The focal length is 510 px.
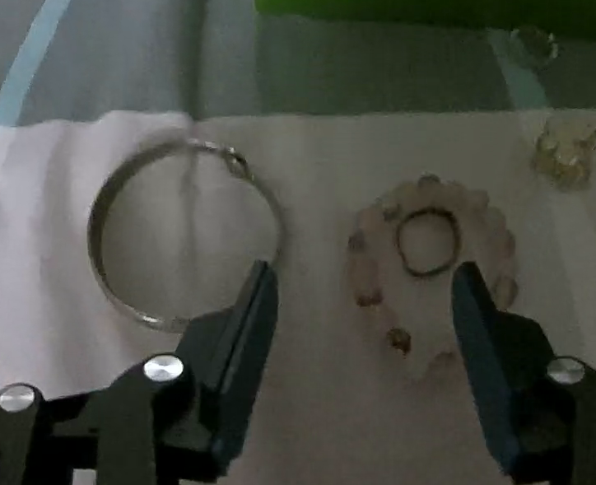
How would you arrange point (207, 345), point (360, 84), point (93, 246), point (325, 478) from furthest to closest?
point (360, 84) → point (93, 246) → point (325, 478) → point (207, 345)

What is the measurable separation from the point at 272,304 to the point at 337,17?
0.415 feet

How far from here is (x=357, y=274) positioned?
14.4 cm

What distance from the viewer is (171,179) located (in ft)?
0.516

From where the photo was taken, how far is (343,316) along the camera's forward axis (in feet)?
0.456

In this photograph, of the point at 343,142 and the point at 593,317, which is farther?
the point at 343,142

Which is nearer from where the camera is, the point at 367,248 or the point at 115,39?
the point at 367,248

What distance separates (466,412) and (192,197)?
101 millimetres

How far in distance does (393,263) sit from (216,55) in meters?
0.102

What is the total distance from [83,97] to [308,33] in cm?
9.1

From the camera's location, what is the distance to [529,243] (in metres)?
0.146

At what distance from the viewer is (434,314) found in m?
0.138

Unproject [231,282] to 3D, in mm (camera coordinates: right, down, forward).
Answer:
(-19, 12, 144)

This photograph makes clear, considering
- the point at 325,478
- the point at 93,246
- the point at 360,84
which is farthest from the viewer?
the point at 360,84

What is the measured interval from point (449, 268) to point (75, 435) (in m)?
0.109

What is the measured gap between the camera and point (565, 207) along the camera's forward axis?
149 millimetres

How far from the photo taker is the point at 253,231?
0.492ft

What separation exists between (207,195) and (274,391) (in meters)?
0.063

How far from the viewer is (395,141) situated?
16.2cm

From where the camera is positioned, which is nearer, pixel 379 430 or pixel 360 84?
pixel 379 430

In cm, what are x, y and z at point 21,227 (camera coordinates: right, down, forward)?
(-9.2, -0.1, 15.2)

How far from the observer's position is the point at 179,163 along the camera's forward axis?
0.160 meters

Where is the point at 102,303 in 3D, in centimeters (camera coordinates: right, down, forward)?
(-5.7, 2.0, 14.1)
